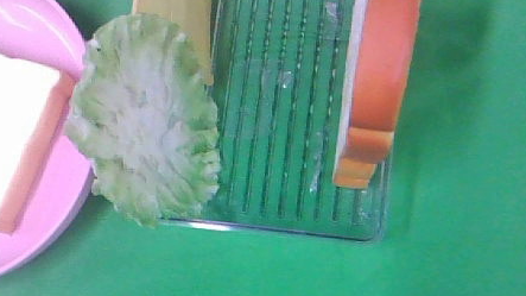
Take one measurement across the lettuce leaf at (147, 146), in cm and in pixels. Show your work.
Physical size ≈ 10.2 cm
Opposite edges: (115, 18), (166, 218)
Size in the image = √((166 - 115)² + (218 - 18)²) = 206 px
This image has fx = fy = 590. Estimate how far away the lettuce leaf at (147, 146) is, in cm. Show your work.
Depth = focal length × physical size / size in the image = 590 × 10.2 / 206 = 29.2 cm
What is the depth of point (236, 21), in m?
0.38
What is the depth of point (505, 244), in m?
0.33
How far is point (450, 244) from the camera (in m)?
0.33
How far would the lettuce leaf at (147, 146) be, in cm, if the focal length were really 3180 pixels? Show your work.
Depth = focal length × physical size / size in the image = 3180 × 10.2 / 206 = 157.5 cm
